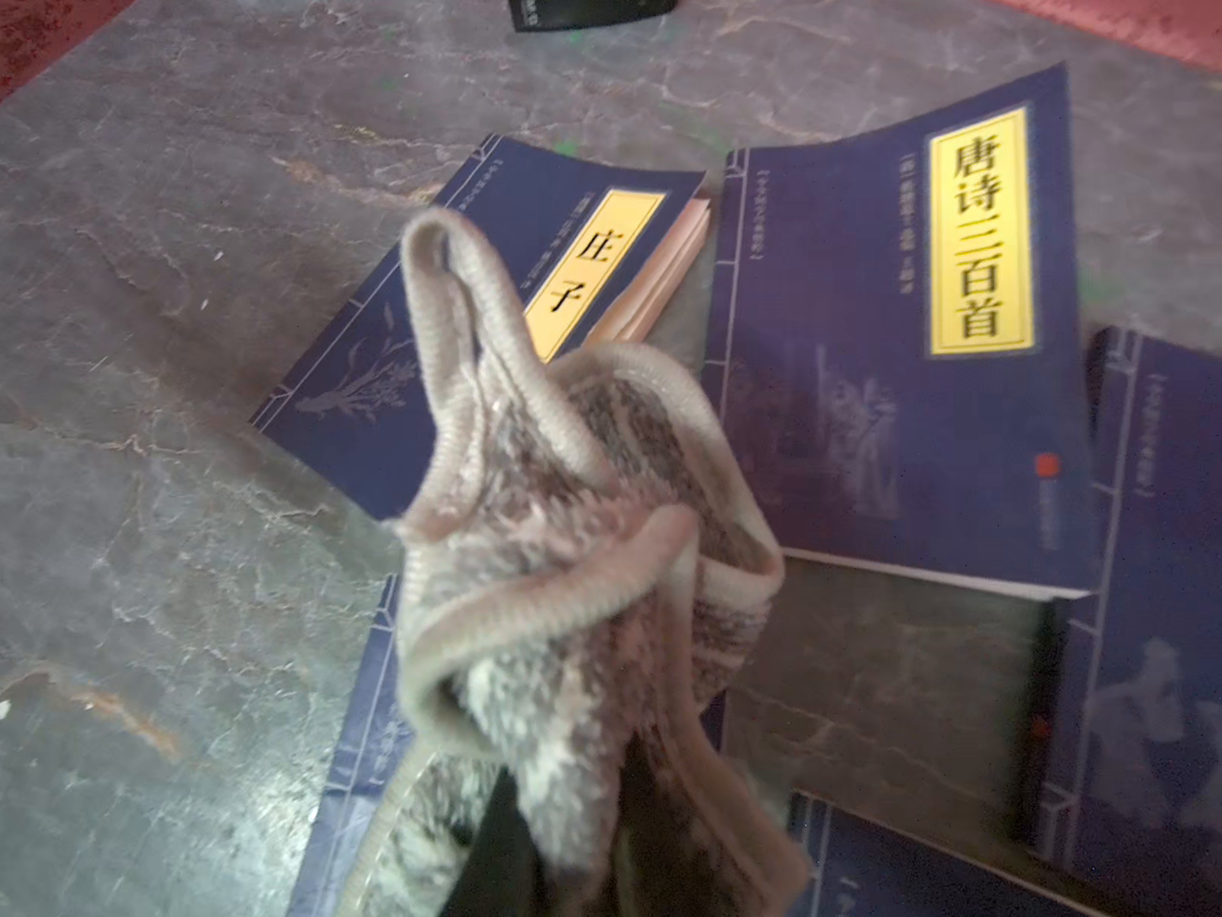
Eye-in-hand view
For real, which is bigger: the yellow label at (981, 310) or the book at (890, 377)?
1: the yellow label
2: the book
2
